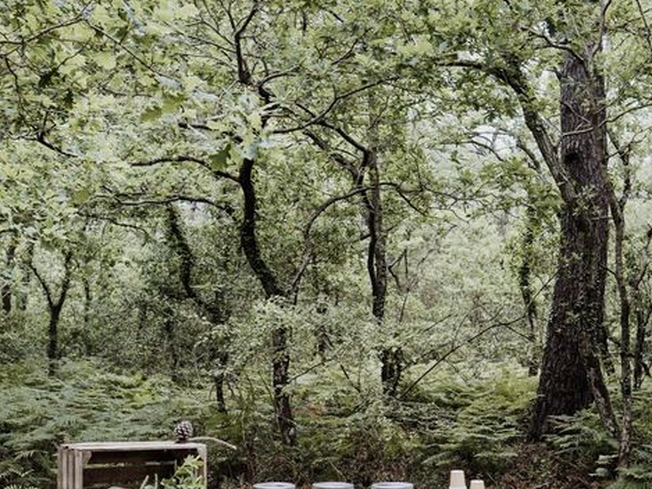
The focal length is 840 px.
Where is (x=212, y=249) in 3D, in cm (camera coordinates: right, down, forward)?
(-147, 6, 1091)

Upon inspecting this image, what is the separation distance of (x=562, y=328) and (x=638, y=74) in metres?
3.05

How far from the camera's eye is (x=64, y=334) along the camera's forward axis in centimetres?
1511

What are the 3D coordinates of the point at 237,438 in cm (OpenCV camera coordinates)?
(-93, 202, 873)

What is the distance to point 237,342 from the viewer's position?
7.86 metres

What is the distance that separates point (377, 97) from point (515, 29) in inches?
74.2

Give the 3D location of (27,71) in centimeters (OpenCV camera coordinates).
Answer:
(-247, -143, 701)

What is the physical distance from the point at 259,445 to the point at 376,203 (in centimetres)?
291

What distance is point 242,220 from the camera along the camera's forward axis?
32.1 ft

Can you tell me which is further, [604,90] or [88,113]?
[604,90]

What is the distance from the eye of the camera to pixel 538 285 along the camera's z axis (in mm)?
12209

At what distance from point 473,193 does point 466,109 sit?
83 centimetres

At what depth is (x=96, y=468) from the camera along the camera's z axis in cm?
292

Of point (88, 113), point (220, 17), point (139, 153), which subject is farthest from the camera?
point (139, 153)

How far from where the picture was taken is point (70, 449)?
2.92m

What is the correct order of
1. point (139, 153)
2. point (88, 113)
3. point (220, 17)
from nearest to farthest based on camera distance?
point (88, 113) < point (220, 17) < point (139, 153)

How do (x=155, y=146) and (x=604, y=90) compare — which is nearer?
(x=604, y=90)

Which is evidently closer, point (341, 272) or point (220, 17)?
point (220, 17)

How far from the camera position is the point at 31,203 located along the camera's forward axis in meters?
6.81

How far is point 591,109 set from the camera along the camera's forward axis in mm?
7173

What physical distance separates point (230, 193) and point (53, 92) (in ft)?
14.7

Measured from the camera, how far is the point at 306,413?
939 centimetres

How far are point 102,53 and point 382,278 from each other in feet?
20.2
